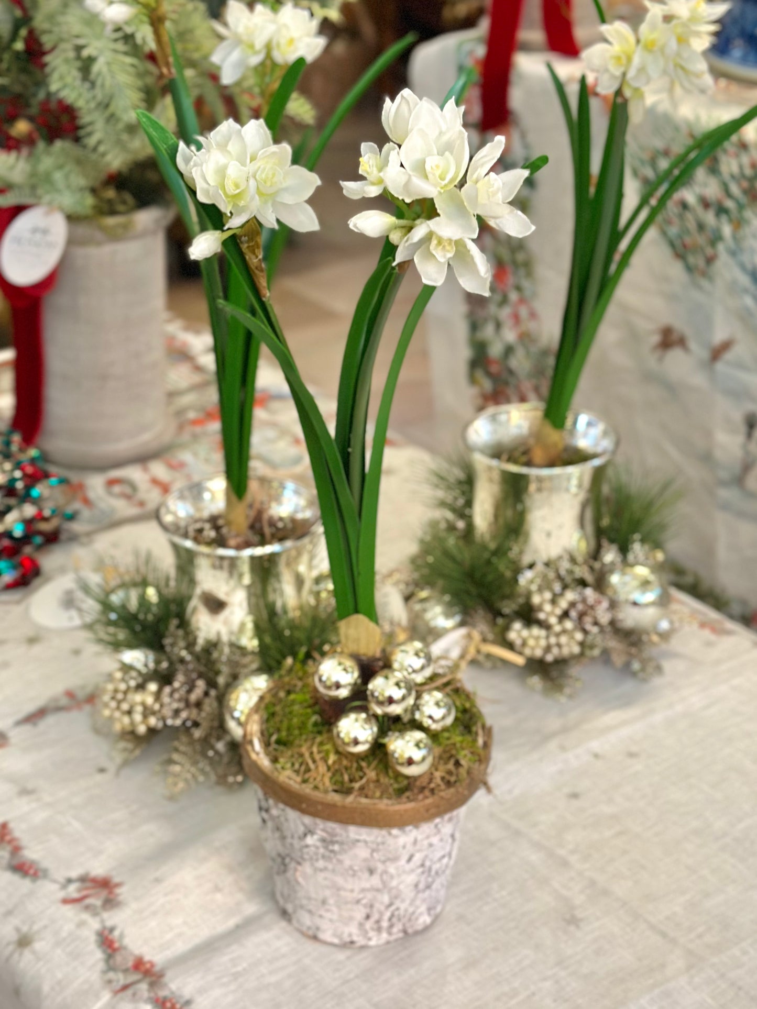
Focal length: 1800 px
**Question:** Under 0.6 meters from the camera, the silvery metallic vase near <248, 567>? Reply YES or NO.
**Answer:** NO.

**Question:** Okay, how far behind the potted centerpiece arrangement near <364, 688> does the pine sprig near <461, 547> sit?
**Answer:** 0.228 meters.

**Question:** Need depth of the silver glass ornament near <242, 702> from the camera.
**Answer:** 1.050 meters.

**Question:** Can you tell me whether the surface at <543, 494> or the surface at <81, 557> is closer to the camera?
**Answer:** The surface at <543, 494>.

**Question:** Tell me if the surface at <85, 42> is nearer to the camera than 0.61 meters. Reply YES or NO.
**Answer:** NO.

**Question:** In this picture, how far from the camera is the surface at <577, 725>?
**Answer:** 1.122 meters.

